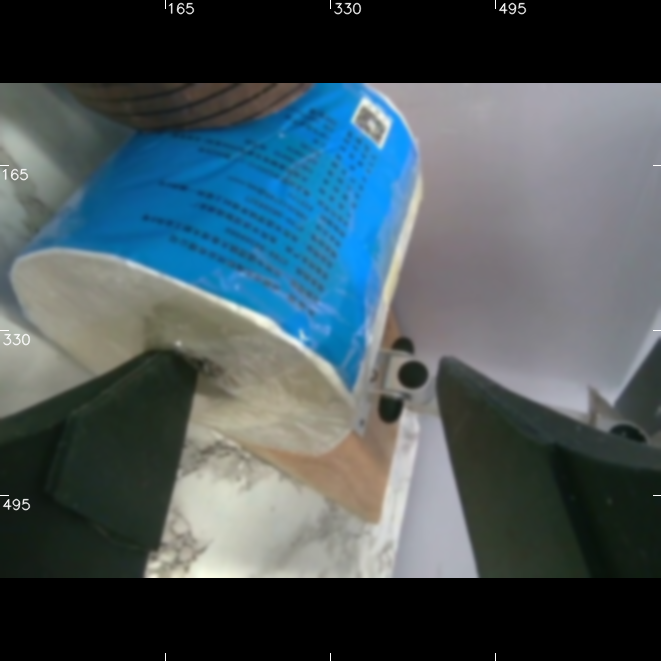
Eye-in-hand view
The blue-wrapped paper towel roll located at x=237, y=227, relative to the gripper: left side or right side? left
